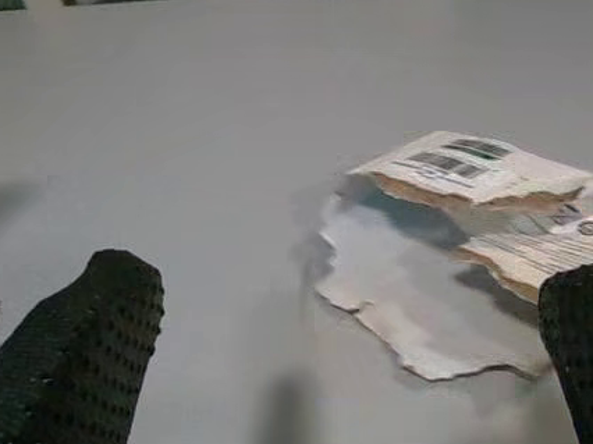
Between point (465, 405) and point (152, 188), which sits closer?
point (465, 405)

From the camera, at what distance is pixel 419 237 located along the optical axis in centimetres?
22.2

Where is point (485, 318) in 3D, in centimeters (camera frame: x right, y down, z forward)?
(6.5, 3.3, 19.0)

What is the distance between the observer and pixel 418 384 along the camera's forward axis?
17.8cm

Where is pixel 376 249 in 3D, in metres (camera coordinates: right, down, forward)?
(0.032, 0.011, 0.223)

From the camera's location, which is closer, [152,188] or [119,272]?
[119,272]

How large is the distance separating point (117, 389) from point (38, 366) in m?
0.016

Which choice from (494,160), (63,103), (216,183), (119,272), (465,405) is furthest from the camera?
(63,103)

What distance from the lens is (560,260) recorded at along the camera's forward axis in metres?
0.185

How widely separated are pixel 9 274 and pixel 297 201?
129 mm

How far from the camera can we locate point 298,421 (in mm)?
172

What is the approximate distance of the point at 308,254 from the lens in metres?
0.235

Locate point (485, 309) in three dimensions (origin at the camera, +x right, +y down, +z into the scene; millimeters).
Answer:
(65, 30, 192)

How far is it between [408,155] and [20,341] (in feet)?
0.613

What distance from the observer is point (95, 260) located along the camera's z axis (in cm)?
9.2

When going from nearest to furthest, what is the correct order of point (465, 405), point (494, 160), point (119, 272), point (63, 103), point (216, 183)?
point (119, 272), point (465, 405), point (494, 160), point (216, 183), point (63, 103)

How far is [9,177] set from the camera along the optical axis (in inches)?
12.29

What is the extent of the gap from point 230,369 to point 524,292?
0.101 m

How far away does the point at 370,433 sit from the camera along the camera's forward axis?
165 mm

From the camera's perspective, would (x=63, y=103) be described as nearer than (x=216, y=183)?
No

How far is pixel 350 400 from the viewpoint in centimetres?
17.6

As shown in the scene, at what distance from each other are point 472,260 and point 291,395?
77 mm

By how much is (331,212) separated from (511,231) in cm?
7.8
